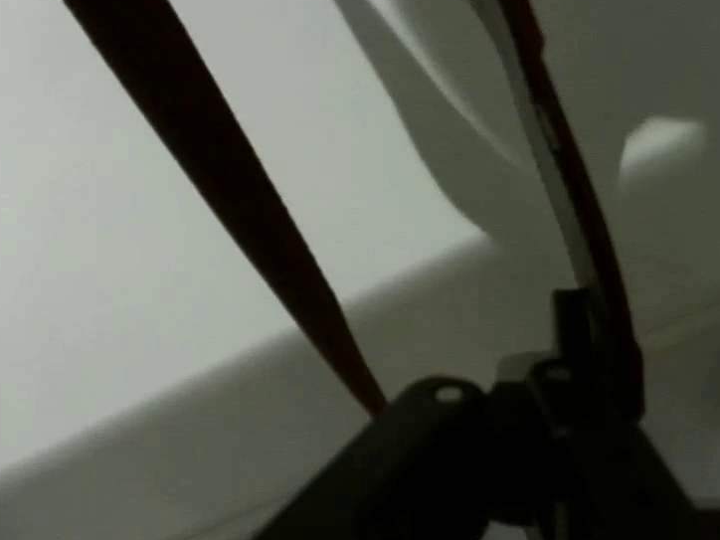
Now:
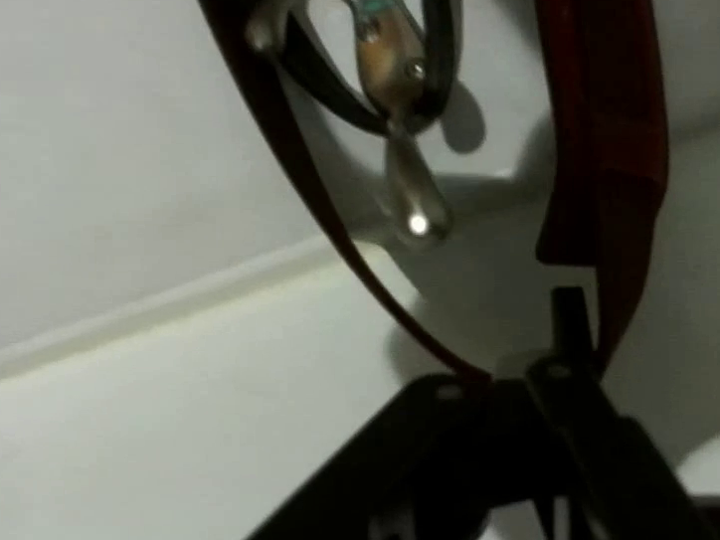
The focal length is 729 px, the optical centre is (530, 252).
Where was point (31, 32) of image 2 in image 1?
out of view
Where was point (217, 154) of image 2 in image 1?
out of view
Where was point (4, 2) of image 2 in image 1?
out of view
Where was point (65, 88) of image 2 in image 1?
out of view
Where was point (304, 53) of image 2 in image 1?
out of view
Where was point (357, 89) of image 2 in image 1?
out of view
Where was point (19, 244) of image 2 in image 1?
out of view
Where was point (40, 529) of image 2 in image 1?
out of view
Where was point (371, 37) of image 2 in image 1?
out of view
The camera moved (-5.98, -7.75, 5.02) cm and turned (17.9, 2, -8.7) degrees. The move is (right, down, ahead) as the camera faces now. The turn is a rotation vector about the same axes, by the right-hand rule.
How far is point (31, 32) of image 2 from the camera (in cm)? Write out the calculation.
In image 1: out of view, so can't triangulate
Depth by eye ~ 22.4 cm
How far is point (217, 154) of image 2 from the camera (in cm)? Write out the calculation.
In image 1: out of view, so can't triangulate
Depth by eye ~ 21.1 cm
